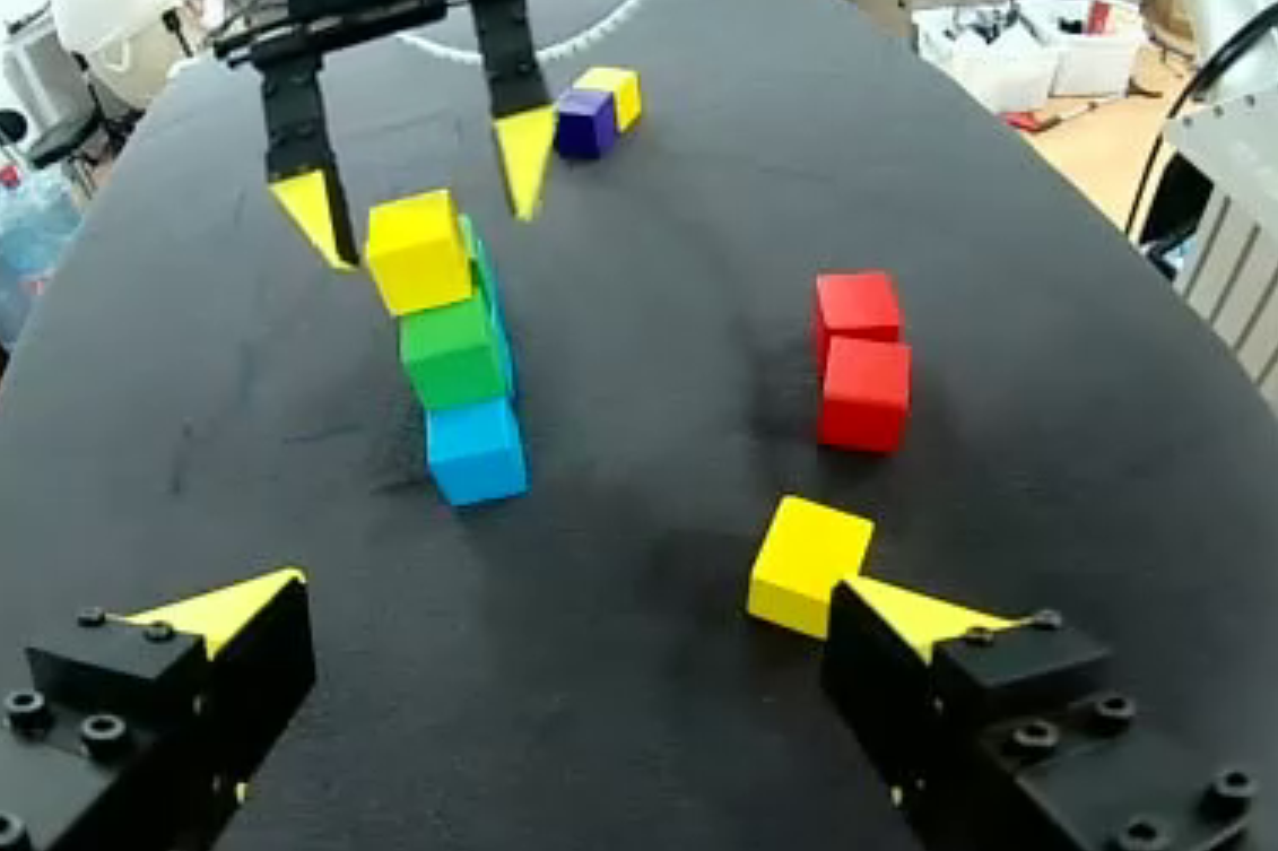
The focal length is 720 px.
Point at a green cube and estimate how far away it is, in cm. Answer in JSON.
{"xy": [445, 344], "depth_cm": 24.1}
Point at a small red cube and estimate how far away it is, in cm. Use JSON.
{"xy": [866, 374], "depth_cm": 23.9}
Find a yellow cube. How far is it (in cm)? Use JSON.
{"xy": [815, 547], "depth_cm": 19.7}
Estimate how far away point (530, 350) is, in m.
0.317
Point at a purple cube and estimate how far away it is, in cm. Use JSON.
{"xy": [588, 130], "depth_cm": 40.5}
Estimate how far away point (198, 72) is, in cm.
71.2
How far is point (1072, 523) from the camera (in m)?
0.207
